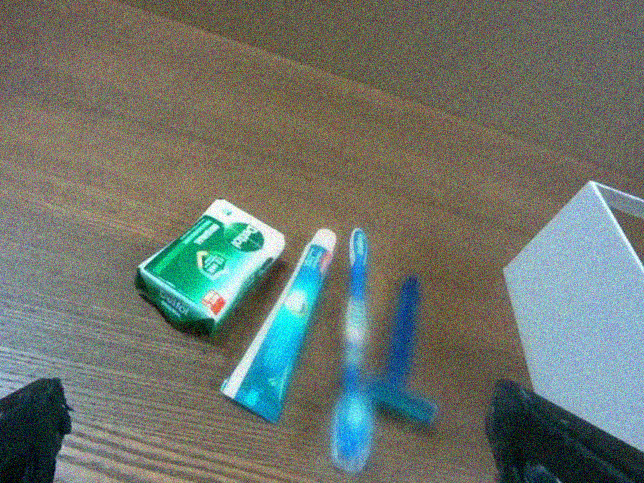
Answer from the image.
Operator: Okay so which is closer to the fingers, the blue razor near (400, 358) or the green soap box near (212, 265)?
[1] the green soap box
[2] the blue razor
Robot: [1] the green soap box
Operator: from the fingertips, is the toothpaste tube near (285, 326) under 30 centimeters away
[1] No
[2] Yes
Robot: [2] Yes
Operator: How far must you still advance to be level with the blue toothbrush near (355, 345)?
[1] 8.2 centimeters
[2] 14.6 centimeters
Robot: [2] 14.6 centimeters
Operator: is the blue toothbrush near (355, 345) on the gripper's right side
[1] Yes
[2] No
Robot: [1] Yes
